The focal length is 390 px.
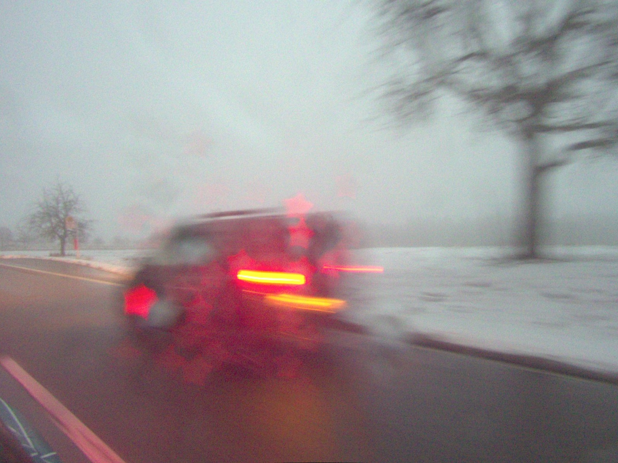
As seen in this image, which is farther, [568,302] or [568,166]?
[568,166]

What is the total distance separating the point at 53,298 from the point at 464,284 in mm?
10591

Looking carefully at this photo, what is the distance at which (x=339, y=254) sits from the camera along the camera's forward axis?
11.5ft

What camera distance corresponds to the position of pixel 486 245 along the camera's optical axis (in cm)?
916

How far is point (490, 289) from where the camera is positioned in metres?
8.10

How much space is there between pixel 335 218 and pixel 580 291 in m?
5.98

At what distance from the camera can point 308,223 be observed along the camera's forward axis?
12.4 feet

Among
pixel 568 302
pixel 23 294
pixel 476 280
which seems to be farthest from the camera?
pixel 23 294

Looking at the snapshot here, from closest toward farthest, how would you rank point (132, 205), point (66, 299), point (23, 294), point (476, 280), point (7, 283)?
point (132, 205)
point (476, 280)
point (66, 299)
point (23, 294)
point (7, 283)

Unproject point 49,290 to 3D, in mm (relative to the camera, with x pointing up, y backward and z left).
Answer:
(-1837, -12605, 8254)

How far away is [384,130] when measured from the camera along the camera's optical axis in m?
1.92

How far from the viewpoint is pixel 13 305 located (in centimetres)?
976

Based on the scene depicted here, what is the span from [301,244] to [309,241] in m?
0.08

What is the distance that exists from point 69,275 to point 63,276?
30 centimetres

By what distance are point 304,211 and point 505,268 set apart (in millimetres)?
6531

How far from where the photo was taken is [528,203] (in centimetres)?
893

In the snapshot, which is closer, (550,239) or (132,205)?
(132,205)

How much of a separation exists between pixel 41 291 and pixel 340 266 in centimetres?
1250

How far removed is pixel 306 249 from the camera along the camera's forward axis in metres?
3.75

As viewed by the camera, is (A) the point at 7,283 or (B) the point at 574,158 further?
(A) the point at 7,283

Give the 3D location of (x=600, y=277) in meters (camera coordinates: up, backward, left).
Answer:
(-0.86, -7.15, -5.55)

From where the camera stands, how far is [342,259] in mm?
3607

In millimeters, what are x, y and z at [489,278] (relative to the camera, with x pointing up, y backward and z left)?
(-1009, -8322, -3981)
